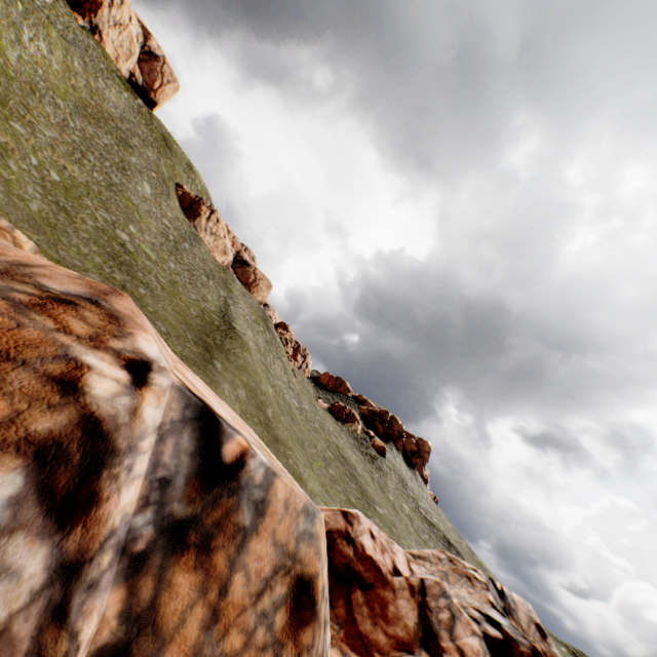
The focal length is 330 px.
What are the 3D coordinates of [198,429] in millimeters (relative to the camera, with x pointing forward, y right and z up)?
(3477, -1374, -1070)

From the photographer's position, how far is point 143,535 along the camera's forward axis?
286cm

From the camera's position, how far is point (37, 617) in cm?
199

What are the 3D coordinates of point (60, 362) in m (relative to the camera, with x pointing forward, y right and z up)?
(2.54, -2.07, -0.27)

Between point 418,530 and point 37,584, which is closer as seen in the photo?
point 37,584

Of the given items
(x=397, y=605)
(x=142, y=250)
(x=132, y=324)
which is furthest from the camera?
(x=142, y=250)

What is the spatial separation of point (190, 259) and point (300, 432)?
25.6m

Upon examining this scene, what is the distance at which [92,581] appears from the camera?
241cm

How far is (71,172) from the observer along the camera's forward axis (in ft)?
88.3

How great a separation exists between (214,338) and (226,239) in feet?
135

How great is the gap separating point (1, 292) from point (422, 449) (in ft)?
249

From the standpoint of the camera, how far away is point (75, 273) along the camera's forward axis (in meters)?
3.96

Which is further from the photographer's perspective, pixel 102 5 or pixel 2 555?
pixel 102 5

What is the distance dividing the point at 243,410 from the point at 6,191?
1809 centimetres

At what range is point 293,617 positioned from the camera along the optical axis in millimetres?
3857

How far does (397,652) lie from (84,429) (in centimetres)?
1091

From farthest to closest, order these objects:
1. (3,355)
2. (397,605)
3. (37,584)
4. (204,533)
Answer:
(397,605) > (204,533) > (3,355) > (37,584)

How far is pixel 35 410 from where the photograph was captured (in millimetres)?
2156

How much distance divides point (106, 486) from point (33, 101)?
3865cm

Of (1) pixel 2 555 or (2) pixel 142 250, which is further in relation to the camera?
(2) pixel 142 250

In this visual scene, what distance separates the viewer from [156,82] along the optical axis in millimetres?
67500

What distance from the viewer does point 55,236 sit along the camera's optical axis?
19266 millimetres

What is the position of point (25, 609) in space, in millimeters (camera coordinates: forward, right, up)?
(1924, -1777, -1644)
